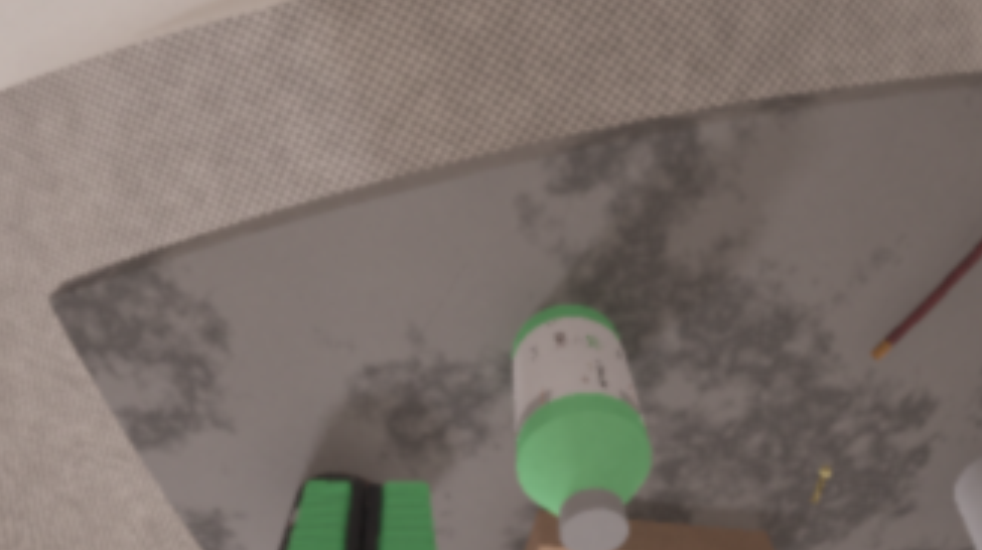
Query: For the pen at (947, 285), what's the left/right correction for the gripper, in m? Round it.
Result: It comes to 0.34m right.
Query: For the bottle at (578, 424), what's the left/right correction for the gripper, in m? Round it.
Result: It comes to 0.08m right.
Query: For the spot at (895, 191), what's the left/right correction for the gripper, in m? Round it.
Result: It comes to 0.29m right.
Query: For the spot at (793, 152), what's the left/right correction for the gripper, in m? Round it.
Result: It comes to 0.21m right.
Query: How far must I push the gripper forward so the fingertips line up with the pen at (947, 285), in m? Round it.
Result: About 0.22m.
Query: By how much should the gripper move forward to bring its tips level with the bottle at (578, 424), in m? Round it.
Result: 0.14m or so.
